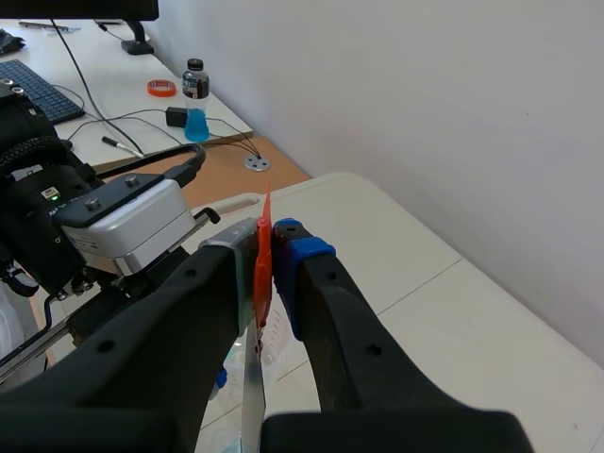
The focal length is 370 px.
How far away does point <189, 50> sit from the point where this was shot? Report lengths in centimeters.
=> Roughly 136.2 cm from the viewpoint.
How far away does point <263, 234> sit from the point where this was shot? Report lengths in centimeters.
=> Roughly 11.7 cm from the viewpoint.
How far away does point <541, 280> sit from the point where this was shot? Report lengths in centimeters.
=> Roughly 63.9 cm from the viewpoint.
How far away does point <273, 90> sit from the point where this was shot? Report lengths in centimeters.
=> Roughly 105.1 cm from the viewpoint.
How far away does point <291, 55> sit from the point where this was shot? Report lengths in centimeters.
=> Roughly 94.2 cm from the viewpoint.
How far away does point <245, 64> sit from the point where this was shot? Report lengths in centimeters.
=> Roughly 111.2 cm from the viewpoint.
